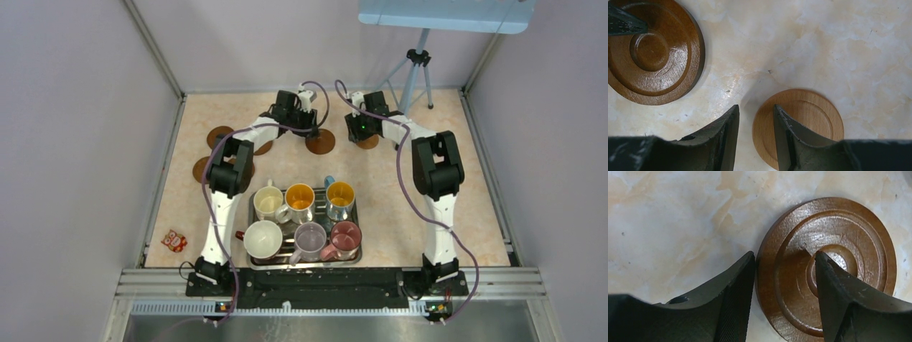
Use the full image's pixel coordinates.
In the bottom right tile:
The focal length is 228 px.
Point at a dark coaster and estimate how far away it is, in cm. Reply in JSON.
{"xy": [852, 232], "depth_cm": 16.5}
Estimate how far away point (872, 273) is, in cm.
17.1
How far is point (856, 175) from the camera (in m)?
0.177
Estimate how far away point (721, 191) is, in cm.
14.8
